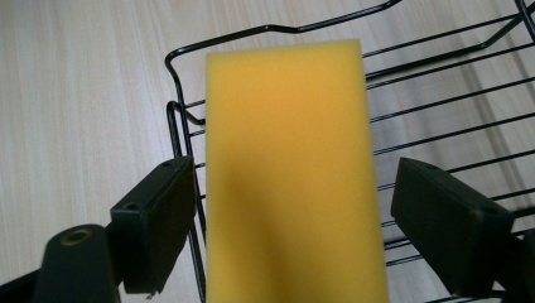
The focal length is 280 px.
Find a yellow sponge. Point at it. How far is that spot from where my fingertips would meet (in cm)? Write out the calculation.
Where the fingertips would meet: pixel (288, 167), depth: about 11.2 cm
Yellow sponge: pixel (294, 245), depth: about 10.3 cm
Forward = object depth - fingertip depth = 10.3 - 11.2 = -0.9 cm
Right of the fingertips: about 0.2 cm
Down from the fingertips: about 2.9 cm
Straight-line distance = sqrt(forward^2 + right^2 + down^2) = sqrt((-0.9)^2 + 0.2^2 + 2.9^2) = 3.0 cm
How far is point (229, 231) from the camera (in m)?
0.11
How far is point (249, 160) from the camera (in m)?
0.11
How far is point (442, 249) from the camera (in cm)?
7.2
